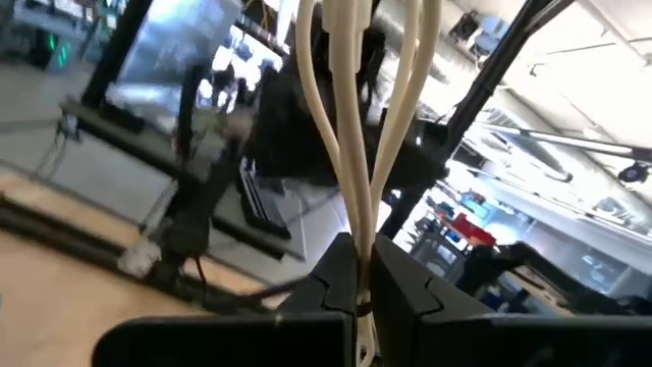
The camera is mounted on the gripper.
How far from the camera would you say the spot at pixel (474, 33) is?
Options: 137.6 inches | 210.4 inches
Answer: 137.6 inches
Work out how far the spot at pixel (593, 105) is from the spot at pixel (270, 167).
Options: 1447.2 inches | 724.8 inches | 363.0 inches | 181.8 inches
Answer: 181.8 inches
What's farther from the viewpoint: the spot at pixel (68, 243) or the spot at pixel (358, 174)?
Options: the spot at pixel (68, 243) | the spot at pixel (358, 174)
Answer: the spot at pixel (68, 243)
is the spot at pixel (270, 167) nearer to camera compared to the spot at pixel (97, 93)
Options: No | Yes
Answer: Yes
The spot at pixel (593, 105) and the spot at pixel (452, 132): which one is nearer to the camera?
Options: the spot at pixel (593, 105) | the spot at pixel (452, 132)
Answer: the spot at pixel (452, 132)
